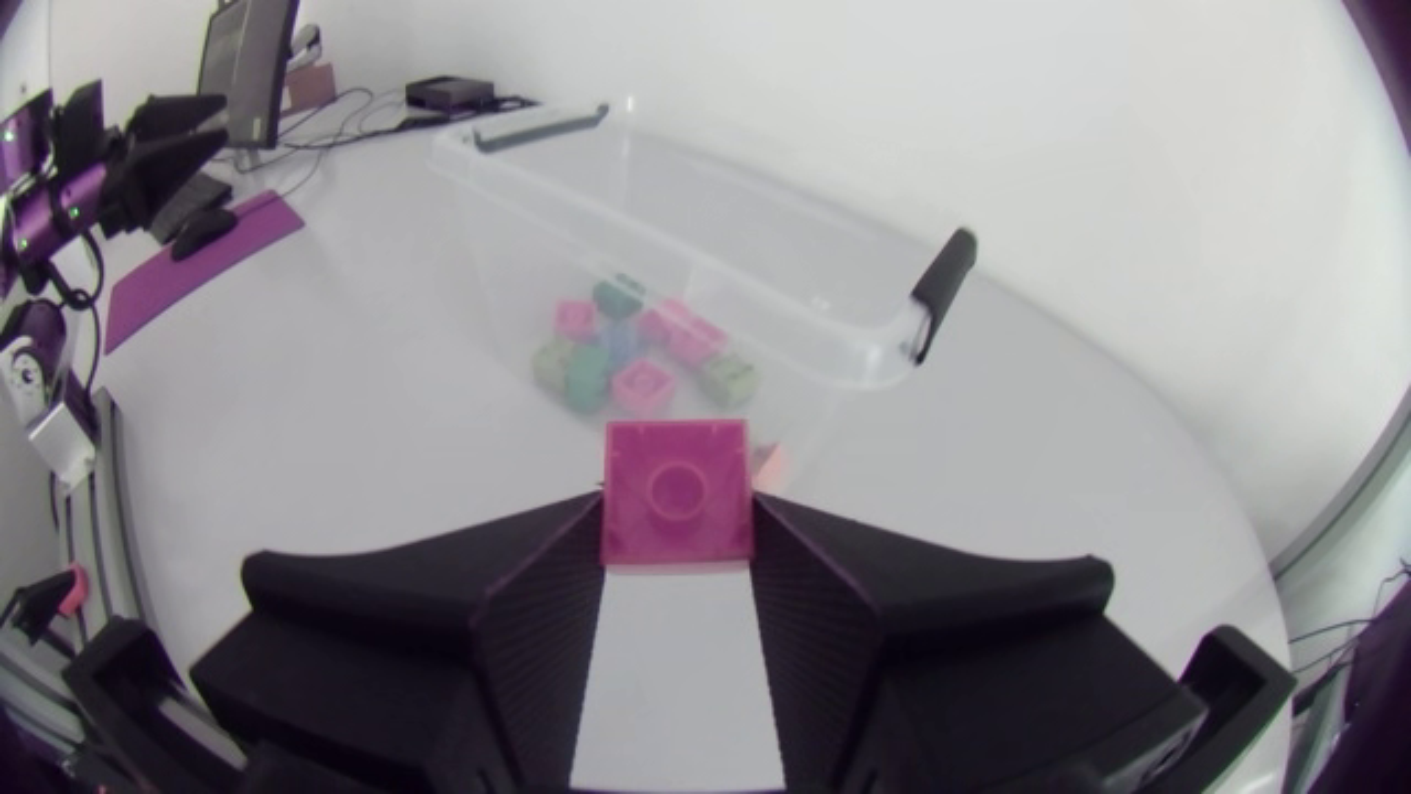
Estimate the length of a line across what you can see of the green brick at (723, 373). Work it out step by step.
True span ≈ 2.3 cm
Endpoints: (709, 359), (748, 398)
Span in pixels = sqrt((748 - 709)^2 + (398 - 359)^2) = 55 px
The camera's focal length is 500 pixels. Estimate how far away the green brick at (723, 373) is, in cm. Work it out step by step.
Depth = focal length * true span / span in pixels = 500 * 2.3 / 55 = 20.9 cm
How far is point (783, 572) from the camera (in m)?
0.075
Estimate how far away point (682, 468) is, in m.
0.104
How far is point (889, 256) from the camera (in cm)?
29.0
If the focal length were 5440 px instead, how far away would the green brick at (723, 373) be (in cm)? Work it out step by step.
Depth = focal length * true span / span in pixels = 5440 * 2.3 / 55 = 227.5 cm
